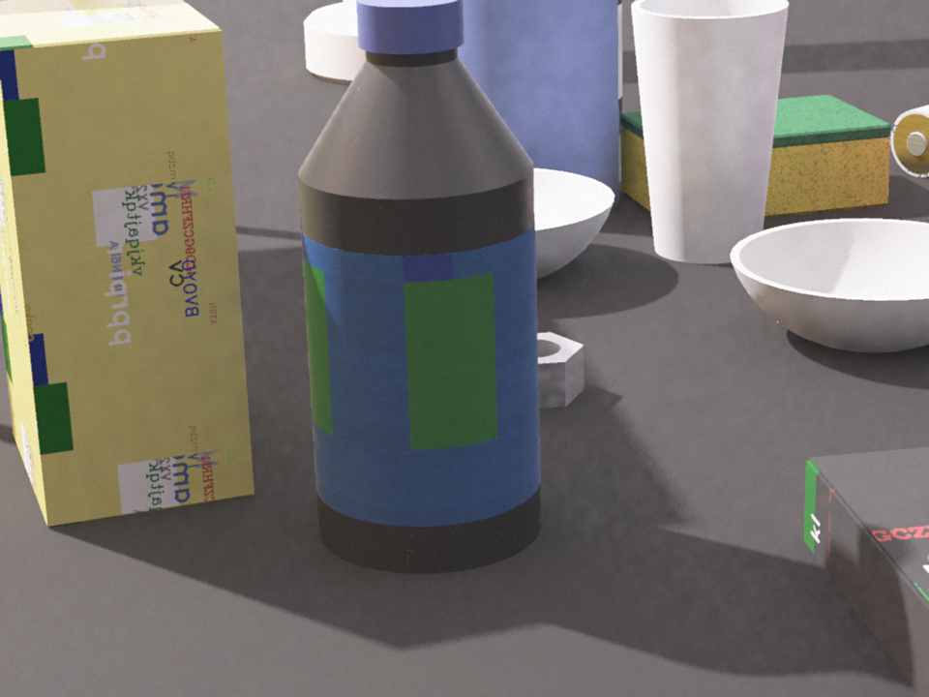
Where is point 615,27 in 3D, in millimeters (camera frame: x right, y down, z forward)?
(69, -147, 944)

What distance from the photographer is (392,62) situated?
0.568 m

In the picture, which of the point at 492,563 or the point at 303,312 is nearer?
the point at 492,563

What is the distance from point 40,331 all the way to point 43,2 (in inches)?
4.50

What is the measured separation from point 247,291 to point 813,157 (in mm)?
267

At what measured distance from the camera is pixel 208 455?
2.113 ft

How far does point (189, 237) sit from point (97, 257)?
0.092 feet

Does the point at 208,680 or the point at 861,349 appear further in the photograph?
the point at 861,349

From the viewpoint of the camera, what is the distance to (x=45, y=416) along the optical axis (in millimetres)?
623

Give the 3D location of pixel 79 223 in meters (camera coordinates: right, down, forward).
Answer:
(-0.114, -0.037, 0.608)

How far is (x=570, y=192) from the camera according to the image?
89.5cm

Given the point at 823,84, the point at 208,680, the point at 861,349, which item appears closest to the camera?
the point at 208,680

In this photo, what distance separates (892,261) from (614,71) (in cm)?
19.0

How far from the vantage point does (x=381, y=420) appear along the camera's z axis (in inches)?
22.91

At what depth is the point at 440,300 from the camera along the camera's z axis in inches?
22.39

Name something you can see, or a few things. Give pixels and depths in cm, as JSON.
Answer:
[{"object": "bowl", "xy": [847, 271], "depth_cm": 81.8}]

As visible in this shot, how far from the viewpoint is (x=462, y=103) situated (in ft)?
1.870

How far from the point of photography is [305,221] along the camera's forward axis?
58.4 cm
